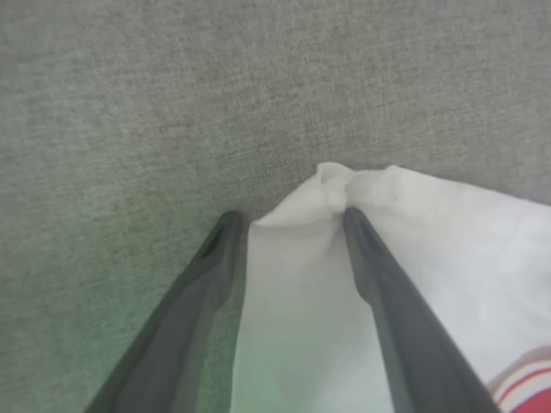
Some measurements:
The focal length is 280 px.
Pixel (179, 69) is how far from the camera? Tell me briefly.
Pixel (179, 69) sits about 8 centimetres away.

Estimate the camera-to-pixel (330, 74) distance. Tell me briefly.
About 8 centimetres.

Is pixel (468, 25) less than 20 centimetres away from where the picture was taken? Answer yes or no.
Yes.

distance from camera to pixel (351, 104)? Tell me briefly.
It's roughly 8 centimetres from the lens.

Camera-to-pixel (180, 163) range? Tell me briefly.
I'd say 8 centimetres.

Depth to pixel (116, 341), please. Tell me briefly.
Looks like 9 centimetres.

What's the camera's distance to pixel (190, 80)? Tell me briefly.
It's roughly 8 centimetres from the lens.

